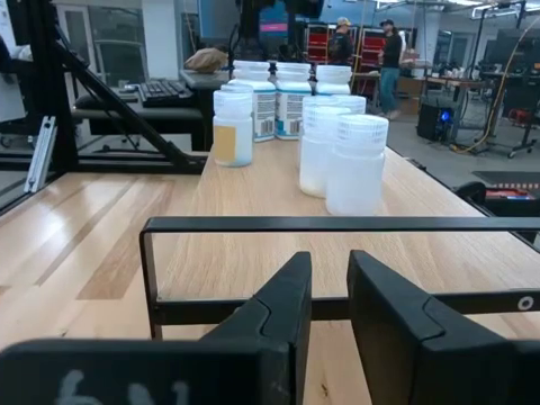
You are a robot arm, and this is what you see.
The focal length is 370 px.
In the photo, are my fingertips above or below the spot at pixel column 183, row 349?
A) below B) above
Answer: B
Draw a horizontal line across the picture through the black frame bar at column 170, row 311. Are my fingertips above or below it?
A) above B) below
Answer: A
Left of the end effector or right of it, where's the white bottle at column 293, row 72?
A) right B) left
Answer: B
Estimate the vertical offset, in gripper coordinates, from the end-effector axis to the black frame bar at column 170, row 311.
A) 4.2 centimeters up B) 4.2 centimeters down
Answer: B
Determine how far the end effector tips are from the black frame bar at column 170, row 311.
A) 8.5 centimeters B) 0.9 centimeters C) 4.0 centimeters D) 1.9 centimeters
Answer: A
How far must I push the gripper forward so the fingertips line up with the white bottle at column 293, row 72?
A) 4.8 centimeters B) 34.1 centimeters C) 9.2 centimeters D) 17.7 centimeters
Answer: B
